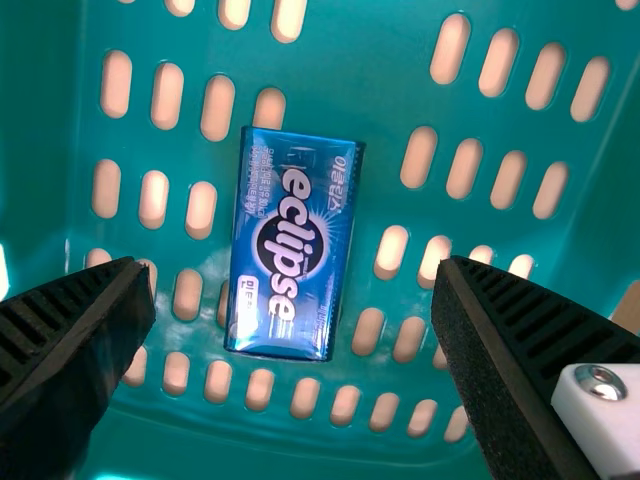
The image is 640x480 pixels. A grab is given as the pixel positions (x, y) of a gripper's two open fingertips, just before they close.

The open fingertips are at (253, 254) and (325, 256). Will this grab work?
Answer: No

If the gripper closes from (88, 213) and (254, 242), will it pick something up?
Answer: No

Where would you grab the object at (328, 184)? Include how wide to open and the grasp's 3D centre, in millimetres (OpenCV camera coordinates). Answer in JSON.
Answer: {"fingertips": [[206, 232], [373, 253]], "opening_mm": 63, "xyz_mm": [-11, 4, 146]}

